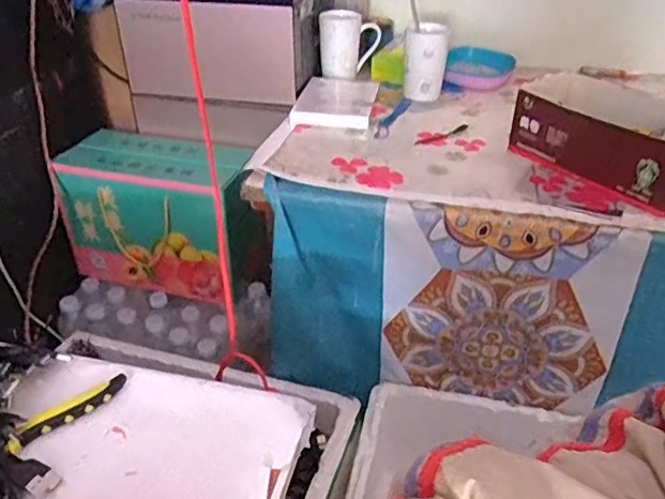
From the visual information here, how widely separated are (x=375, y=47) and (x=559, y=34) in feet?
1.42

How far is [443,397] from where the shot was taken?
3.009ft

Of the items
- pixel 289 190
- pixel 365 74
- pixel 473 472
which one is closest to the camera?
pixel 473 472

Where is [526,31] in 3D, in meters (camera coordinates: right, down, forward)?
(0.423, -0.476, 1.336)

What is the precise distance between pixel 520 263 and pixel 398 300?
0.572 feet

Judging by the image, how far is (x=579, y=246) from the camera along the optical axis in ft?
2.46

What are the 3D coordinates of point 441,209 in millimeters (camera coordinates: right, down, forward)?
(137, -50, 768)

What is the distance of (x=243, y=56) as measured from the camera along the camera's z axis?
3.305 ft

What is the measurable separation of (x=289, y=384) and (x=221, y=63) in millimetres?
537

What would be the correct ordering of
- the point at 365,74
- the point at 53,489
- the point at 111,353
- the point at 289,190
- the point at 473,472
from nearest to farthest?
the point at 473,472 → the point at 53,489 → the point at 289,190 → the point at 111,353 → the point at 365,74

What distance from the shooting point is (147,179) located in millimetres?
989

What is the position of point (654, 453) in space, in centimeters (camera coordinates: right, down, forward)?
(17.4, 11.0, 33.0)

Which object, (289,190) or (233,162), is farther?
(233,162)

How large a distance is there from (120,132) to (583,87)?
785mm

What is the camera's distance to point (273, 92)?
3.381ft

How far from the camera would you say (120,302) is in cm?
111.3

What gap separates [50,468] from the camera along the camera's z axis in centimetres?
47.9

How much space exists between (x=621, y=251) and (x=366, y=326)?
1.188ft

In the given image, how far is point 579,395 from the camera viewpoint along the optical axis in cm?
87.0

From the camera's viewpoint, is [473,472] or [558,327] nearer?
[473,472]

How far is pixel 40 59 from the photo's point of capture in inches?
38.84

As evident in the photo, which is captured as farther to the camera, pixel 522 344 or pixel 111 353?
pixel 111 353

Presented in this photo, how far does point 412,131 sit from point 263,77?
26.9 cm
